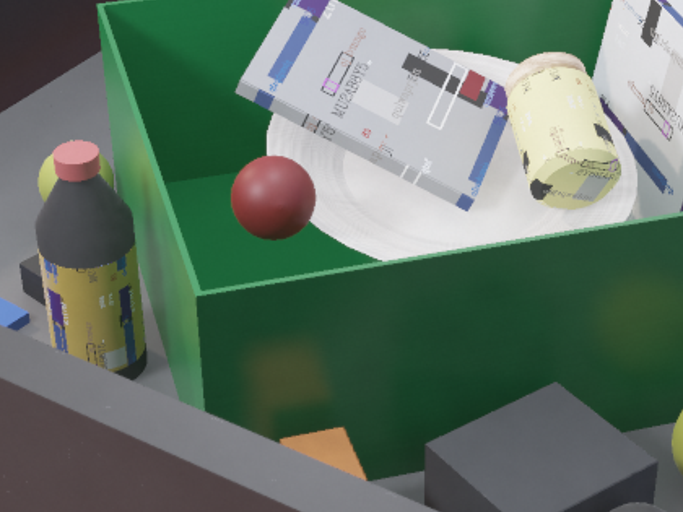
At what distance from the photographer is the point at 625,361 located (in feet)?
3.647

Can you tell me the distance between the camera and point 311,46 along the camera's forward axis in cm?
123.6

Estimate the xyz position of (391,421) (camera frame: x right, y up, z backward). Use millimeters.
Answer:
(32, -106, -1087)

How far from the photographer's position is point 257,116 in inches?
55.12

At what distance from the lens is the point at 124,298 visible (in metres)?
1.161

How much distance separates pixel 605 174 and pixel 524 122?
68 millimetres

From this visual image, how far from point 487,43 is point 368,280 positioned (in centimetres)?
45.5

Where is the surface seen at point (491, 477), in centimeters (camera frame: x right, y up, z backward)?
(9.1, -13.4, -102.7)

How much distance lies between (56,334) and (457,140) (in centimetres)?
31.7

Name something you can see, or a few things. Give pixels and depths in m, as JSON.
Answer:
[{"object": "jar", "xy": [561, 132], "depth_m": 1.169}, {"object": "book", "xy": [379, 95], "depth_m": 1.229}]

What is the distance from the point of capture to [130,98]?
1.190 metres

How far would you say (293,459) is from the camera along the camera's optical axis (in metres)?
0.480

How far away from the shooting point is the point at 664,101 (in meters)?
1.270

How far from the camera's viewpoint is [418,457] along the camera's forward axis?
3.644ft
